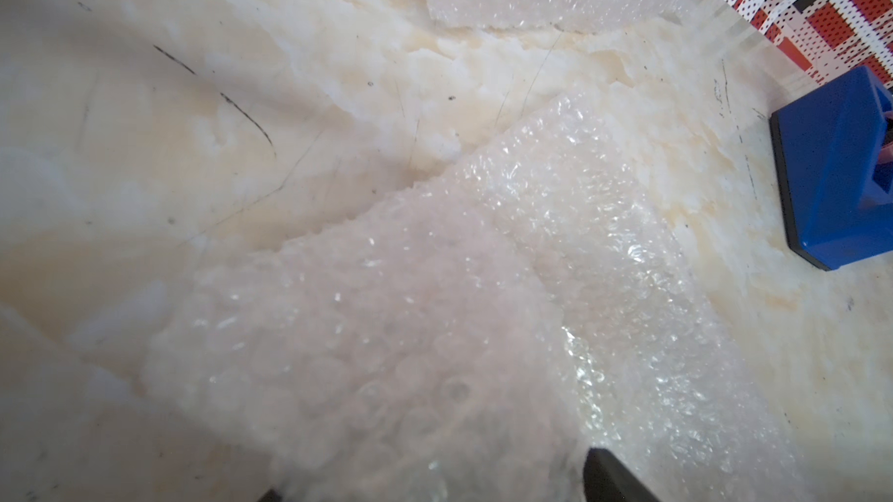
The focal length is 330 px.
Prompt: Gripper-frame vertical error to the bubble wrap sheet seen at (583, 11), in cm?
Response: Move 14.1 centimeters up.

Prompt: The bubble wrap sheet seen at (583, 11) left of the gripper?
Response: no

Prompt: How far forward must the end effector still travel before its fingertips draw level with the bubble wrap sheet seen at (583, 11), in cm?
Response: It's 22.1 centimeters.

